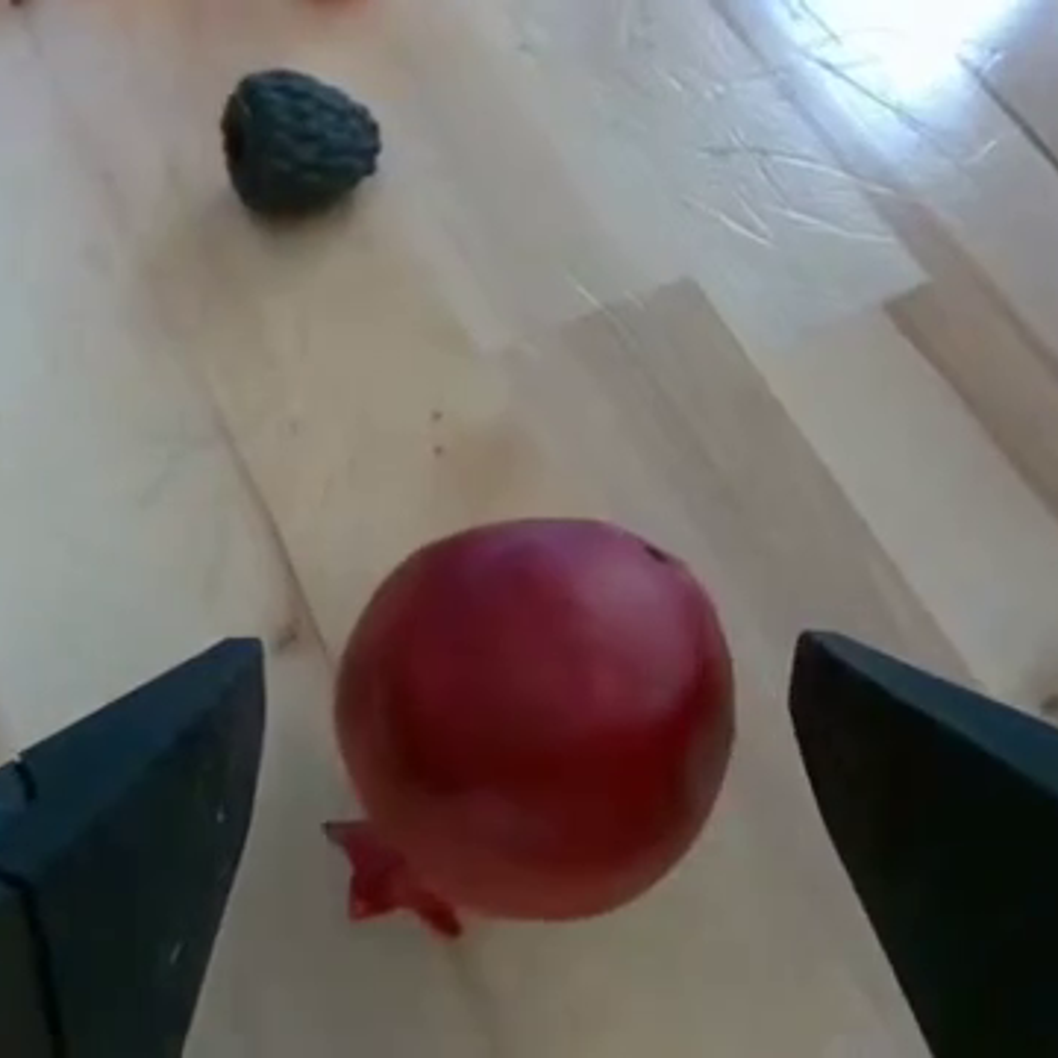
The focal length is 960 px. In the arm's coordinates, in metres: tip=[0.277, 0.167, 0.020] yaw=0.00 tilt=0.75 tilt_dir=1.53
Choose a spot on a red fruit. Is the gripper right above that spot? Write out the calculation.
Red fruit: pixel (536, 715)
Spot straight below the gripper: (555, 685)
Offset right in the picture ≈ -0.004 m
Offset up in the picture ≈ -0.005 m
Picture right, in the arm's axes = (cos(yaw), sin(yaw)) = (cos(0.00), sin(0.00)) = (1.000, 0.000)
Picture up, in the arm's axes = (-sin(yaw), cos(yaw)) = (0.000, 1.000)
Move = offset right × picture right + offset up × picture up = -0.004 × (1.000, 0.000) + (-0.005) × (0.000, 1.000) = (-0.004, -0.005) m
Goal = tip + move = (0.277, 0.167) + (-0.004, -0.005) = (0.273, 0.162) m
Length of the move = √((-0.004)² + (-0.005)²) = 0.006 m
Lined up (within 0.02 m)? 0.006 < 0.02, so yes
